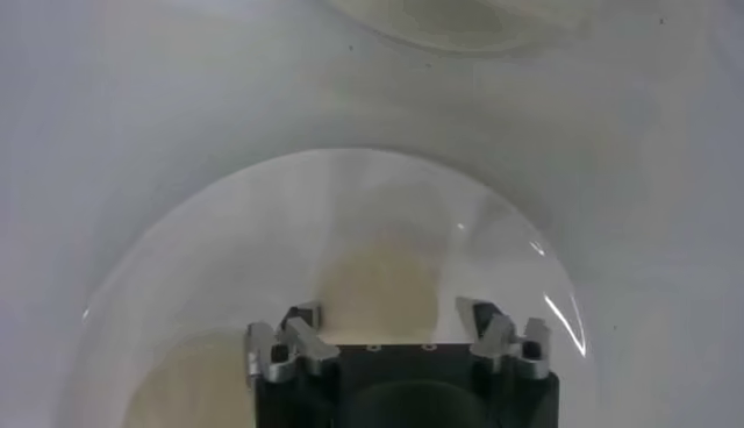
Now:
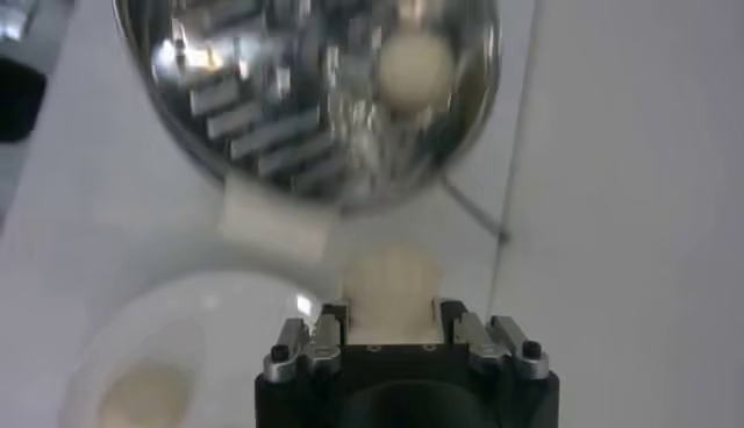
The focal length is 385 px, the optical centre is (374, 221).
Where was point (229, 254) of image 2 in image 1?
[336, 125]
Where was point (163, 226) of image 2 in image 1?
[210, 73]
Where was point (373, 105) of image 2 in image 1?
out of view
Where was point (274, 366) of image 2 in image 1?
on the gripper
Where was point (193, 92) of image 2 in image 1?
out of view
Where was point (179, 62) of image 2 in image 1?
out of view
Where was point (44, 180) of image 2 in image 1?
out of view
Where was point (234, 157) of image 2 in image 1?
out of view
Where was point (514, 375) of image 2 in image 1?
on the gripper
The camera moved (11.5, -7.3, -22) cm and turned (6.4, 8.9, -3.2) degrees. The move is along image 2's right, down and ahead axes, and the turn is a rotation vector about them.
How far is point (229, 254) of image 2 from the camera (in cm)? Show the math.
Match in image 1: (336, 125)
Lens distortion: small
With the camera's turn undone = (336, 125) rotated by (-6.4, -8.9, 3.2) degrees = (280, 164)
Parallax in y = 164 - 254 = -90 px
Pixels from centre = 164 - 221 = -57 px
Depth = (focal length * move down - pixels from centre * move ahead) / parallax = (385 * (-7.3) - (-57) * (-22)) / (-90) = (-2810.5 - 1254) / (-90) = -4064.5 / (-90) = 45.2 cm
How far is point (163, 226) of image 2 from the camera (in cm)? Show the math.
Match in image 1: (210, 73)
Lens distortion: small
With the camera's turn undone = (210, 73) rotated by (-6.4, -8.9, 3.2) degrees = (150, 100)
Parallax in y = 100 - 226 = -126 px
Pixels from centre = 100 - 221 = -121 px
Depth = (focal length * move down - pixels from centre * move ahead) / parallax = (385 * (-7.3) - (-121) * (-22)) / (-126) = (-2810.5 - 2662) / (-126) = -5472.5 / (-126) = 43.4 cm
